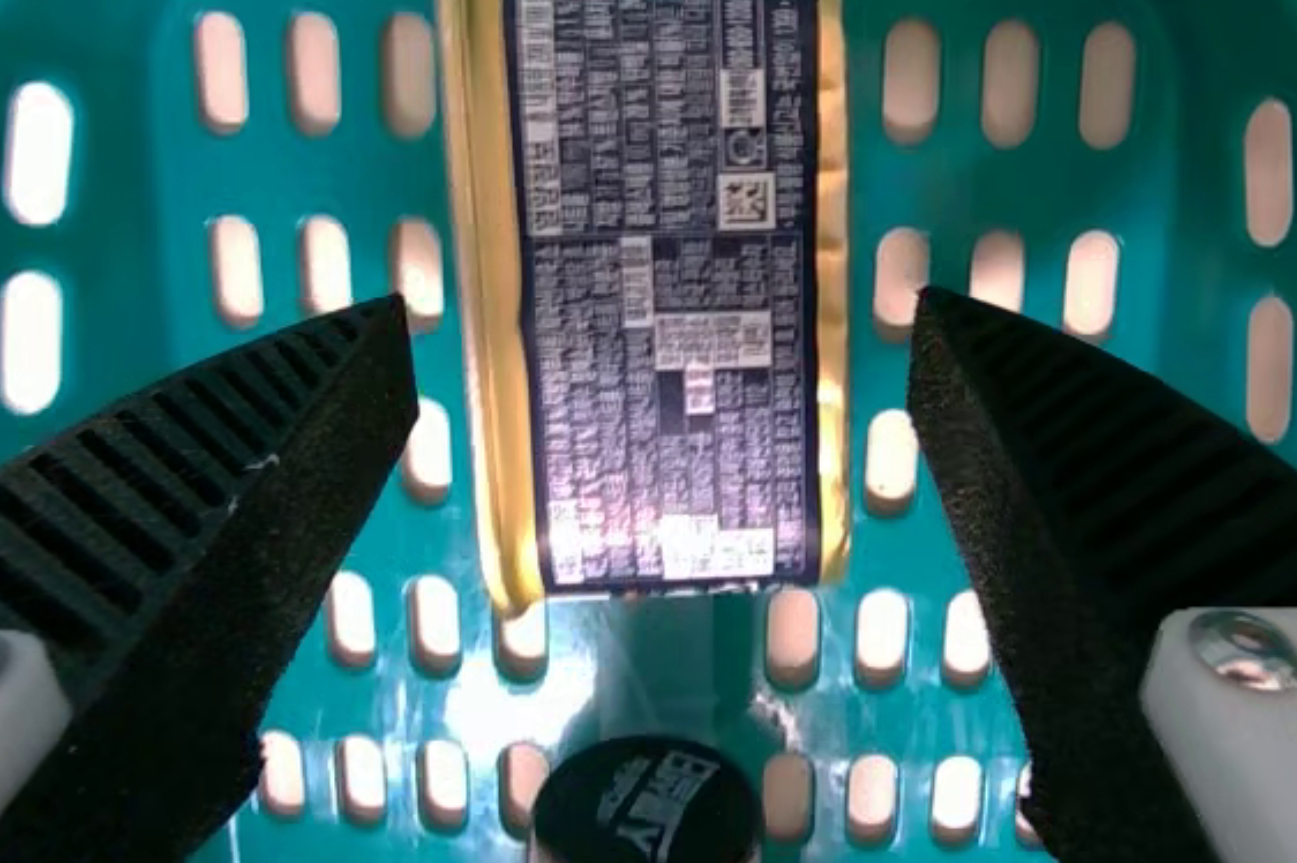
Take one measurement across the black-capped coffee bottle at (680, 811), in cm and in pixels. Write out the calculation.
Actual size ≈ 3.9 cm
Edges: (534, 811), (760, 811)
Size in the image = 760 − 534 = 226 px
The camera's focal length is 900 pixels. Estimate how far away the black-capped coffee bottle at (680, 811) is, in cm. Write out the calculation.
Distance from the camera = focal length × actual size ÷ size in the image = 900 × 3.9 ÷ 226 = 15.5 cm
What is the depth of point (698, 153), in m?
0.113
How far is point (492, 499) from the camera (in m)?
0.121
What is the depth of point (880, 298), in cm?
16.9
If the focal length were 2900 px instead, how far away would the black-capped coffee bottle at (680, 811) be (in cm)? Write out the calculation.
Distance from the camera = focal length × actual size ÷ size in the image = 2900 × 3.9 ÷ 226 = 50.0 cm
